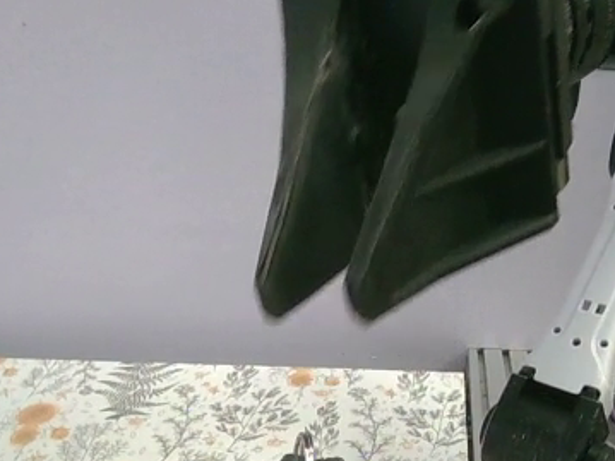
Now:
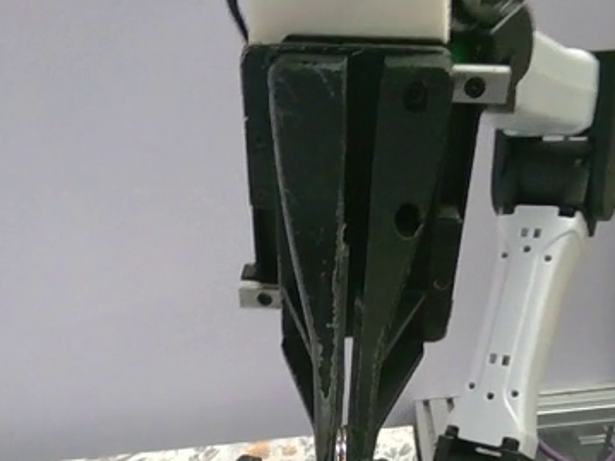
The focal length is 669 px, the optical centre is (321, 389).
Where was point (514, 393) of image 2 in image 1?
[604, 343]
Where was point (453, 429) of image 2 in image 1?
[529, 369]
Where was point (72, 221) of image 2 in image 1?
[136, 107]
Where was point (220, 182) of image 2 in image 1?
hidden
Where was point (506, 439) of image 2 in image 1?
[586, 387]
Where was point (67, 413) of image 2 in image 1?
[107, 313]
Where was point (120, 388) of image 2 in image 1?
[165, 293]
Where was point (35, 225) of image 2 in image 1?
[97, 106]
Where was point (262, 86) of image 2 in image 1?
moved
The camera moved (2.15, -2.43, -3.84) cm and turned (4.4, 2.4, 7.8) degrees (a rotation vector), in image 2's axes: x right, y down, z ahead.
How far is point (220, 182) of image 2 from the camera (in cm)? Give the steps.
Same point in image 1: hidden, so can't triangulate
Estimated depth ≈ 74.1 cm
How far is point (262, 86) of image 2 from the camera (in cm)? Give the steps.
Same point in image 1: it moved, so can't triangulate
Estimated depth ≈ 19.1 cm
